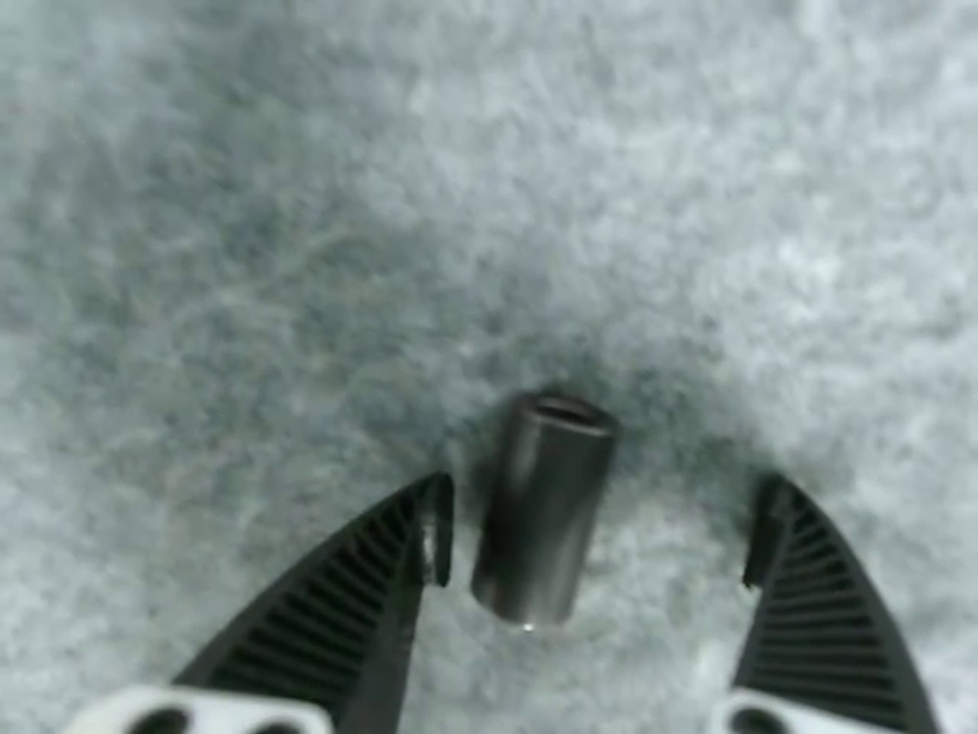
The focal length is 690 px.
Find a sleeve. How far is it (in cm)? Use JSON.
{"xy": [543, 513], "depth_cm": 12.0}
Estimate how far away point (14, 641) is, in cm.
15.3
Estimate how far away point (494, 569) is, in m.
0.126
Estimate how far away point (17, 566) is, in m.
0.148
